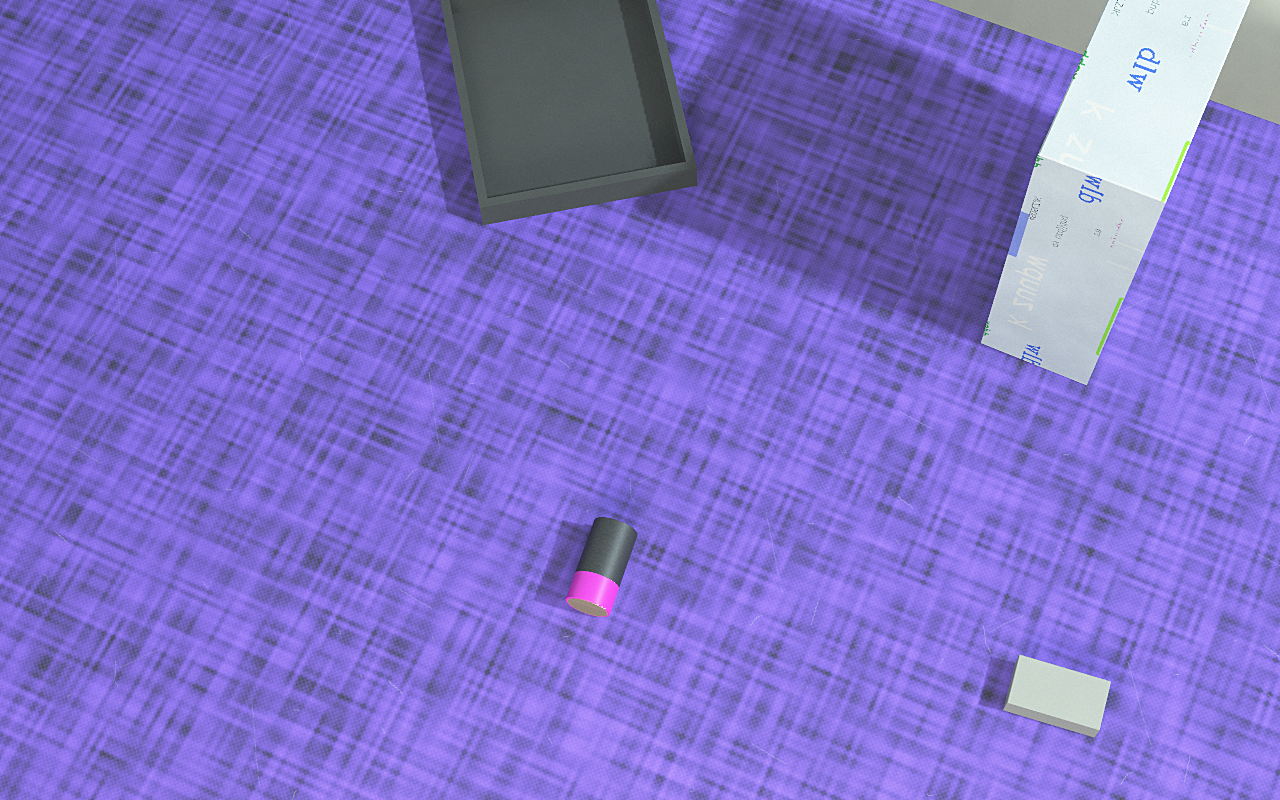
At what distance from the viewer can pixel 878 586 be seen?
3.676 ft

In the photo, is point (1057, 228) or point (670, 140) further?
point (670, 140)

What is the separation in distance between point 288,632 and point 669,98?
0.40m

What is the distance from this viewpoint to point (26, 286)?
1.21 meters

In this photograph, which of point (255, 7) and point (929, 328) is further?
point (255, 7)

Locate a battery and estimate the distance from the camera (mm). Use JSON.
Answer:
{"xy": [601, 567], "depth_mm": 1102}

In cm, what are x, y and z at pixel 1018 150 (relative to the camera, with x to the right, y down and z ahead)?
(23.4, -15.4, 123.4)

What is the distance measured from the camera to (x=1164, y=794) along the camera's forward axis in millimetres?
1069

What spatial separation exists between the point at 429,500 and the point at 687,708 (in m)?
0.19

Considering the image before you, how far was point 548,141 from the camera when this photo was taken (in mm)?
1241

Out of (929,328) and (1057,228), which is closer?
(1057,228)

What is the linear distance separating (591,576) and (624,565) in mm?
22

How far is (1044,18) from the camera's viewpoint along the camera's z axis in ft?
4.71

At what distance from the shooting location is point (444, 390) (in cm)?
117.7

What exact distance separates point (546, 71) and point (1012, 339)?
1.119 feet

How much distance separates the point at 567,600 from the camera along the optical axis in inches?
43.58

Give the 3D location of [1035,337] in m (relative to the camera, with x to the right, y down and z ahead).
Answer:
(0.227, -0.036, 1.144)

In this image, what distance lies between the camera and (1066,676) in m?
1.08
